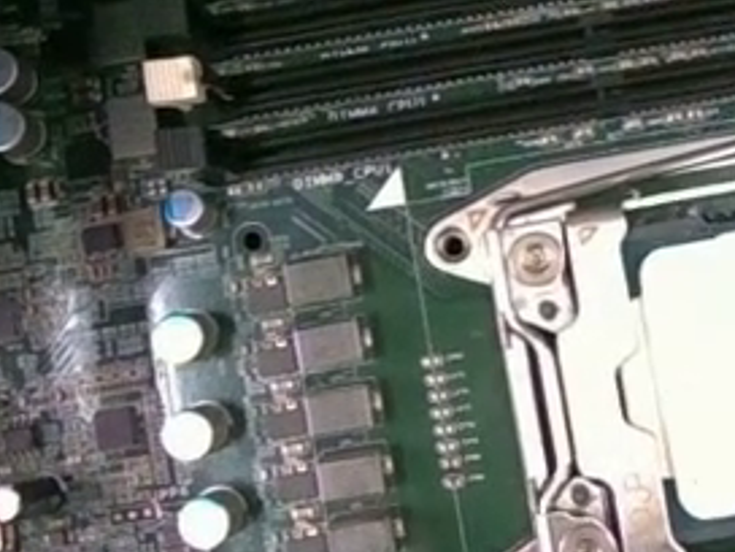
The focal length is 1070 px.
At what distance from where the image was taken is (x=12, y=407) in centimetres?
18.4

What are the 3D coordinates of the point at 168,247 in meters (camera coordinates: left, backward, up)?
(0.031, -0.181, 0.005)

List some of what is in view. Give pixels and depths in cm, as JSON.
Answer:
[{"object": "green circuit board", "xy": [87, 374], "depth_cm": 18.3}, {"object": "cpu cover", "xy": [544, 374], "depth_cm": 16.7}]

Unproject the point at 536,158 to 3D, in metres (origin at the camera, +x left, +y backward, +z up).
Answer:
(-0.028, -0.172, 0.019)

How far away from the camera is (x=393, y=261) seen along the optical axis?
175 mm

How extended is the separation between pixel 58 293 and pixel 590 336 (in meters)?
0.087

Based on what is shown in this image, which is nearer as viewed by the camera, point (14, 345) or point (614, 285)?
point (614, 285)

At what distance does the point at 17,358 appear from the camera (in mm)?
185

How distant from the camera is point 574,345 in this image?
0.165 meters

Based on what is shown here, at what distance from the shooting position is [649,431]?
0.533 feet

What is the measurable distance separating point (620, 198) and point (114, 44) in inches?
3.39

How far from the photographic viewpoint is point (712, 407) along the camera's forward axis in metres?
0.160

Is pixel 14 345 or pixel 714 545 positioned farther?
pixel 14 345

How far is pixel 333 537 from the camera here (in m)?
0.168

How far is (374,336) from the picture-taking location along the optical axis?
0.576 ft

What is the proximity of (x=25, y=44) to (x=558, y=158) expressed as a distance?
90 mm

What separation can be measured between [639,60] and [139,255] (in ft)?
0.287

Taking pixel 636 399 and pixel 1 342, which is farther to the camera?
pixel 1 342
